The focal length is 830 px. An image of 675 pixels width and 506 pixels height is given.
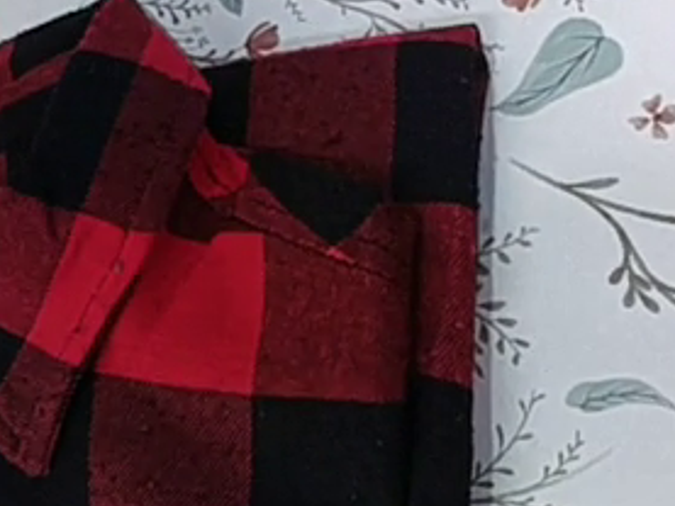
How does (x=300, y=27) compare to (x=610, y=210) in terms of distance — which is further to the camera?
(x=300, y=27)

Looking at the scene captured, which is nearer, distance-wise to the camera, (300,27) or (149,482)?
(149,482)

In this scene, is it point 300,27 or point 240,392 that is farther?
point 300,27

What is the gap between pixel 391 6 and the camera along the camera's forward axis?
0.219 meters

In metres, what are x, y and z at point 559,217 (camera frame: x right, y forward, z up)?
(0.051, 0.186, 0.008)

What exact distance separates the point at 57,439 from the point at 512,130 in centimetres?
13.0

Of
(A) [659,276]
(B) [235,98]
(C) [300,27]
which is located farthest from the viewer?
(C) [300,27]

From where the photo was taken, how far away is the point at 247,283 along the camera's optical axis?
0.187 m

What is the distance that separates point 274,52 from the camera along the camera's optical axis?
23.4 centimetres

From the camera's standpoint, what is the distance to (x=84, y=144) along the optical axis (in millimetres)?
189

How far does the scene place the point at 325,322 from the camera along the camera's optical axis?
178 millimetres

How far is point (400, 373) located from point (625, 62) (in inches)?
3.56

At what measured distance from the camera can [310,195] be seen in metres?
0.188

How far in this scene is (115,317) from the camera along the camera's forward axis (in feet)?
0.612

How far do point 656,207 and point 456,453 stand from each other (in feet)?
0.229

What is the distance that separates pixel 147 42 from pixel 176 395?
0.287 ft

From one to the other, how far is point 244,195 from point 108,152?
1.34 inches

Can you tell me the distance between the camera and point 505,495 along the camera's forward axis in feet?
0.578

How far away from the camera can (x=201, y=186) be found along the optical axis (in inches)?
7.97

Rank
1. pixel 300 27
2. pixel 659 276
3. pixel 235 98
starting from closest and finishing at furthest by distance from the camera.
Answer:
1. pixel 659 276
2. pixel 235 98
3. pixel 300 27

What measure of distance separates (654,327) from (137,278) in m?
0.117

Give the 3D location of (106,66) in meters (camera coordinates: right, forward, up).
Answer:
(-0.056, 0.194, 0.046)

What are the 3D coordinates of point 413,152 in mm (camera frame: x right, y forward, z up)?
(17, 190, 23)
